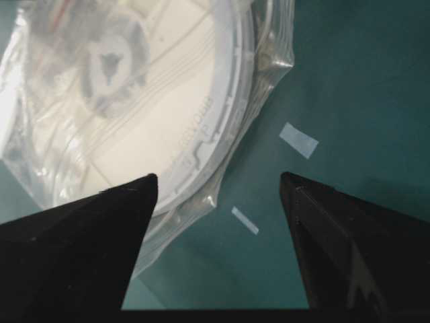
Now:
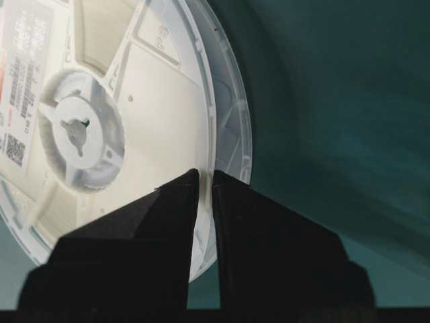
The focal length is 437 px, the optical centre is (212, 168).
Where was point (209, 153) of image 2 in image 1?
moved
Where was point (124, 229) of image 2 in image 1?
on the gripper
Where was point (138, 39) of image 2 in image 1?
out of view
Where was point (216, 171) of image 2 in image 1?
moved
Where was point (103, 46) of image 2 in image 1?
out of view
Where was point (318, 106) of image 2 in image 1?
out of view
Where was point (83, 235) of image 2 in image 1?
on the gripper
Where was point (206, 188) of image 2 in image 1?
moved
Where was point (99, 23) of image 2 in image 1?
out of view
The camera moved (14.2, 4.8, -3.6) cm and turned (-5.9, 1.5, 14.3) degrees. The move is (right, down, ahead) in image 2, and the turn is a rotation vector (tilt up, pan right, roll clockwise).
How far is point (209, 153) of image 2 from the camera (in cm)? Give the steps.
Same point in image 1: it moved, so can't triangulate
Depth ≈ 15.2 cm
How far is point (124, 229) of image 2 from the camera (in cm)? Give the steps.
Same point in image 1: it moves with the camera, so can't triangulate
Depth ≈ 9.6 cm
